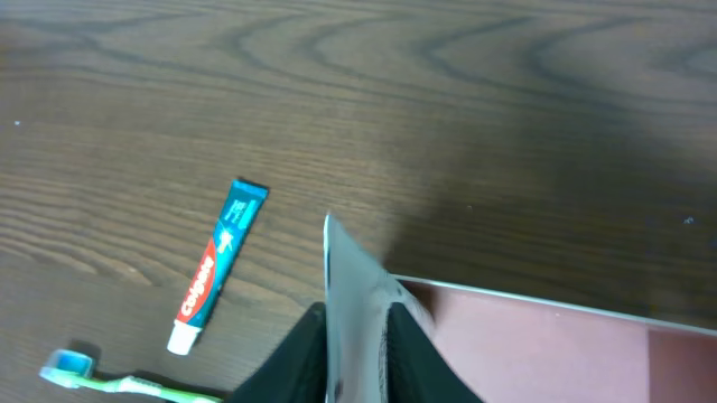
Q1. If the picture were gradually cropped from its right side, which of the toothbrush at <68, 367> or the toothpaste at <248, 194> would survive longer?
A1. the toothbrush

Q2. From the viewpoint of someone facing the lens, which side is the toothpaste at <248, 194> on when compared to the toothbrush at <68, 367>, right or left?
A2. left

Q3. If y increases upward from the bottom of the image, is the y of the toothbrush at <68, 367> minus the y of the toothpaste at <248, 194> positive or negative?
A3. negative

